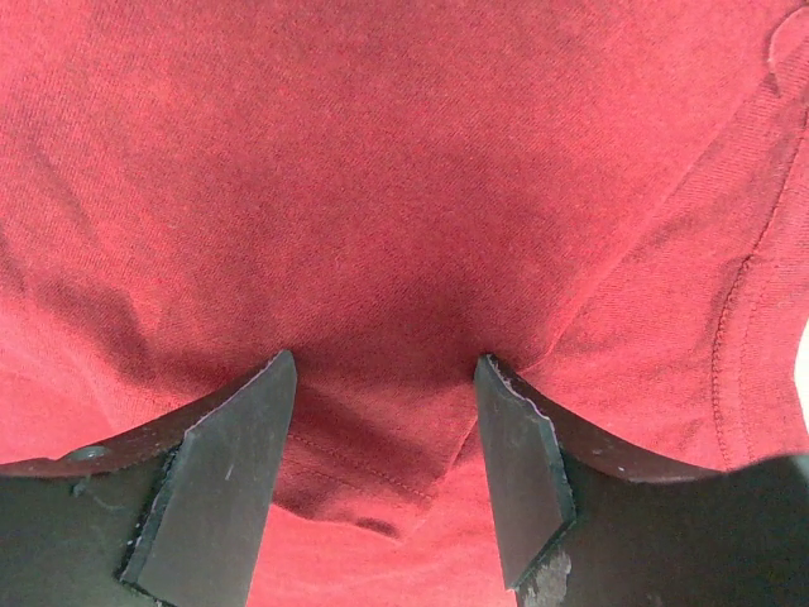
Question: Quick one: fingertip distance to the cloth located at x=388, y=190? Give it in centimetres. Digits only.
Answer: 5.4

